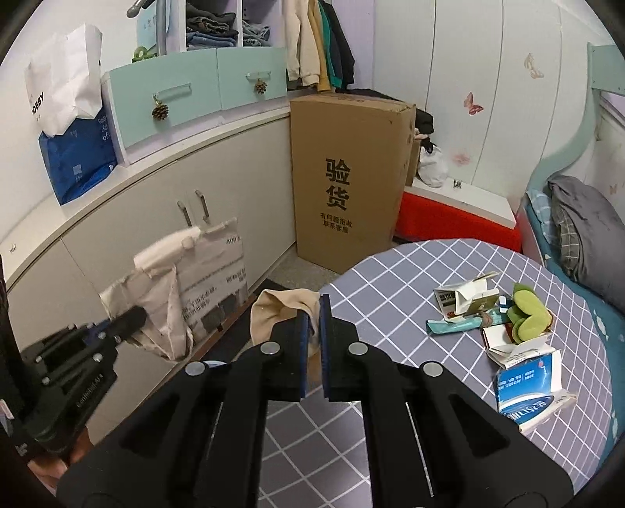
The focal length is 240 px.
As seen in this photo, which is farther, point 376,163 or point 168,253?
point 376,163

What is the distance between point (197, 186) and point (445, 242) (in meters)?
0.655

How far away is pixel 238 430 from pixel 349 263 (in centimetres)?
115.1

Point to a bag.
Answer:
[74, 152]

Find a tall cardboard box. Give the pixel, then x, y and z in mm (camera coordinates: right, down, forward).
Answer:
[348,176], at (136, -247, 903)

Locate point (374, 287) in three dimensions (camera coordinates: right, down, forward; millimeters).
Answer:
(76, 59, 289)

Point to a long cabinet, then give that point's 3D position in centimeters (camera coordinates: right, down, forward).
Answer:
(137, 219), at (-45.4, -5.4, 50.1)

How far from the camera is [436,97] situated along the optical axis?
1.079m

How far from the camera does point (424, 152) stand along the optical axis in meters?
1.143

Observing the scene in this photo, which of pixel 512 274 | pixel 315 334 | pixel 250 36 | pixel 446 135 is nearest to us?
pixel 315 334

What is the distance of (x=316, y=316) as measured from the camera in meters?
0.107

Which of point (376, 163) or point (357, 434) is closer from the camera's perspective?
point (357, 434)

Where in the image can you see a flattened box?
(531,391)

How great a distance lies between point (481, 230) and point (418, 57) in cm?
103.0

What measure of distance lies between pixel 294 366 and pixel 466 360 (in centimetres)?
23.6

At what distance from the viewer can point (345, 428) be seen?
163mm

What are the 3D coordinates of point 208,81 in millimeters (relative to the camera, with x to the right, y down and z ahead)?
(-339, -517, 606)

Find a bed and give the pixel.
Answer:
(578, 235)

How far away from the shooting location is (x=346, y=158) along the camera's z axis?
2.828 feet

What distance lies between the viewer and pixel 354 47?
1050mm

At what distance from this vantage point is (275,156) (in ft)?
3.019

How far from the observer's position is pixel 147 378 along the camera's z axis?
62.1cm
